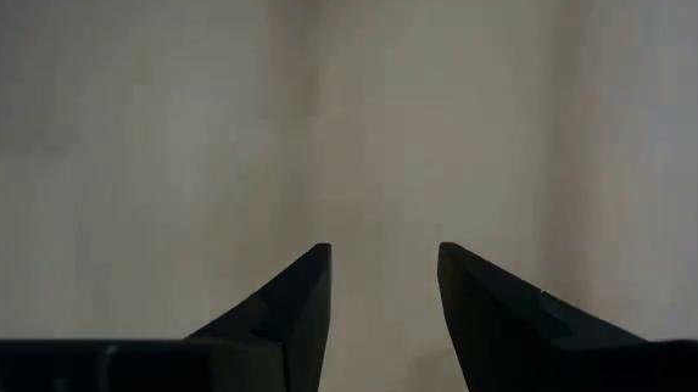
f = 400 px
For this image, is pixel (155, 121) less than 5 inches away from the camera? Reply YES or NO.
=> NO
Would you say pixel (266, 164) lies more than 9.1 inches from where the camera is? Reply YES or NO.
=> NO
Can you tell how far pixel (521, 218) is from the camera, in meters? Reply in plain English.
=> The distance between the lens and pixel (521, 218) is 0.192 meters.
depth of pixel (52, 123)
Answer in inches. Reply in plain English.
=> In camera coordinates, pixel (52, 123) has a depth of 5.8 inches.
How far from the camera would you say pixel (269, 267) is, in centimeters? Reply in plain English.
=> Pixel (269, 267) lies at roughly 16.8 centimeters from the camera.
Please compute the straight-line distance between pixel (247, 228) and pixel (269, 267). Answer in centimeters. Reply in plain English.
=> The distance from pixel (247, 228) to pixel (269, 267) is 1.9 centimeters.
